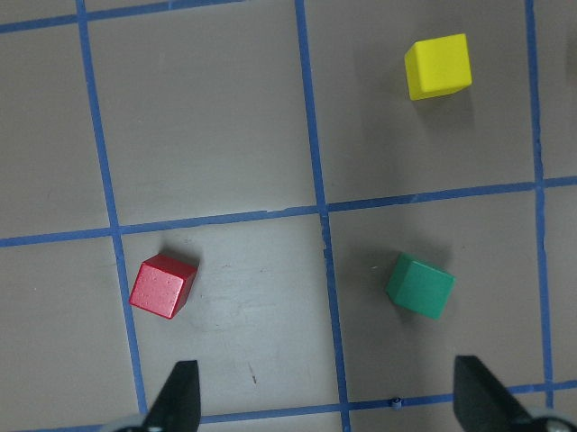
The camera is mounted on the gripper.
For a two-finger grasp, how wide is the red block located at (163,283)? 5.6 cm
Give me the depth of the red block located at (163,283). 43.1 cm
